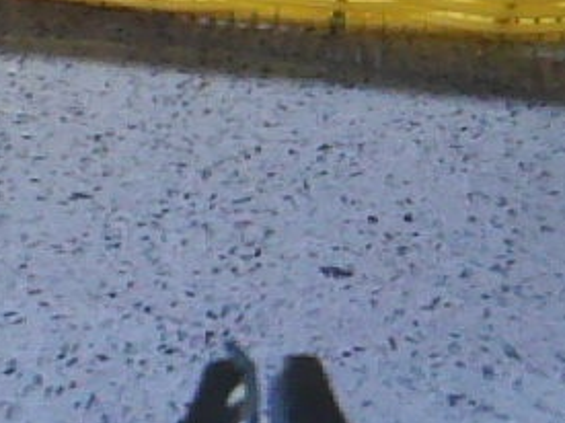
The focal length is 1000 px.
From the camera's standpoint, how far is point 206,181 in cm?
21.3

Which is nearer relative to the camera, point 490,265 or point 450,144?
point 490,265

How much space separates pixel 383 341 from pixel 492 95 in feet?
0.286

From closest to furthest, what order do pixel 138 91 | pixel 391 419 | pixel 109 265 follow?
pixel 391 419, pixel 109 265, pixel 138 91

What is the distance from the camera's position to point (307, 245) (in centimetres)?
20.1

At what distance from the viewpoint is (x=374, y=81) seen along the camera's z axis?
24.6cm

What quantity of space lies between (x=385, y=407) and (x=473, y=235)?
0.049m

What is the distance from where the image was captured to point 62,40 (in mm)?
251

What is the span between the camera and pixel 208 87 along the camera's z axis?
0.240m

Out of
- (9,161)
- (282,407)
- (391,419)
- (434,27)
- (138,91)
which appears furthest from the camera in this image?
(434,27)

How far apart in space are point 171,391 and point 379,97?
0.100 meters

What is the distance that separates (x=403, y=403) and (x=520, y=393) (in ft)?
0.069

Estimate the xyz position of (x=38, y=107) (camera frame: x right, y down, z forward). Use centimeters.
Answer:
(-5.6, -2.4, 22.9)

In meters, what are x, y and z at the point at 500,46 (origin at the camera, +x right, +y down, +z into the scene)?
(0.057, -0.043, 0.262)

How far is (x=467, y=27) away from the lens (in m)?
0.249

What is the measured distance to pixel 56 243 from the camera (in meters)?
0.196

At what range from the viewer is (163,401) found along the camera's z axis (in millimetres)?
170

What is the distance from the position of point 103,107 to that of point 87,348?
2.83 inches

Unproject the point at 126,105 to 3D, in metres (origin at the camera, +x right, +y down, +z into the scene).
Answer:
(-0.036, -0.025, 0.232)

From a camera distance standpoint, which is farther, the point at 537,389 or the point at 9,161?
the point at 9,161

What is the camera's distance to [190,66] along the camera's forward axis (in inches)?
9.66

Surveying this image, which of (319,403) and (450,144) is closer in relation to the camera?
(319,403)

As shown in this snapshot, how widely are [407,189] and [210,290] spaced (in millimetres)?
52
